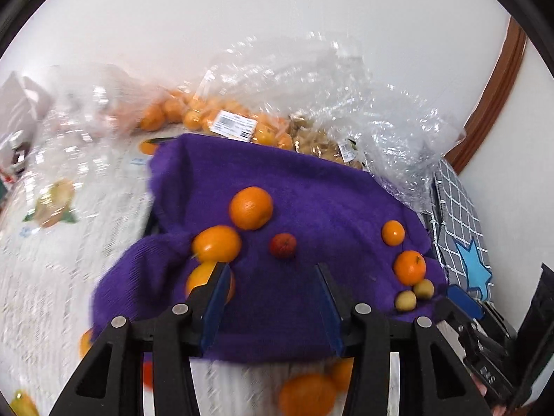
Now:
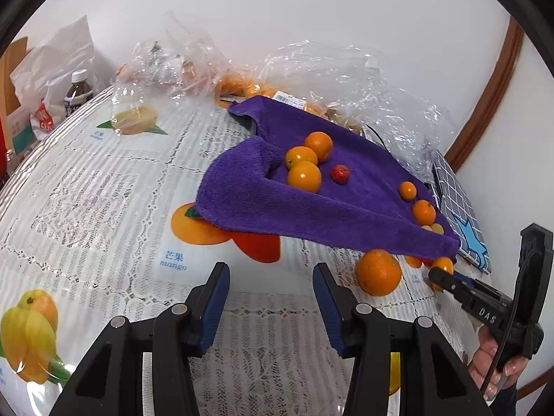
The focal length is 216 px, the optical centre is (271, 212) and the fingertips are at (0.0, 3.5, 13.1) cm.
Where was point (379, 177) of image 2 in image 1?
[352, 222]
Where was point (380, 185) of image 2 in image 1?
[353, 234]
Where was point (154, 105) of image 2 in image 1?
[74, 172]
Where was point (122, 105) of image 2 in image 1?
[40, 186]
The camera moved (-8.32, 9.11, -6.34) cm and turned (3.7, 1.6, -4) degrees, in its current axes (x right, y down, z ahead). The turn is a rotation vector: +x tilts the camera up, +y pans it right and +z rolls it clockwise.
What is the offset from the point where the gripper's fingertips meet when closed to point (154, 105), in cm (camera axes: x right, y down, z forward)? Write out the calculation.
In image 1: (74, 172)
Lens distortion: too large to triangulate
Depth by eye ≈ 21.7 cm
Right of the camera ≈ -14.7 cm
Down from the camera ≈ -13.4 cm
From the fingertips = (right, down, depth) - fingertips = (-14.7, -13.4, 21.7) - (0.0, 3.5, 13.1) = (-14.7, -16.9, 8.6) cm
Would the fingertips close on that exact spot? no
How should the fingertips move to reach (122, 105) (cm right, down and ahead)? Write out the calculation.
In image 1: (40, 186)
Lens distortion: too large to triangulate
Depth by eye ≈ 17.6 cm
Right of the camera ≈ -16.7 cm
Down from the camera ≈ -12.0 cm
From the fingertips = (right, down, depth) - fingertips = (-16.7, -12.0, 17.6) - (0.0, 3.5, 13.1) = (-16.7, -15.5, 4.5) cm
Would the fingertips close on that exact spot? no
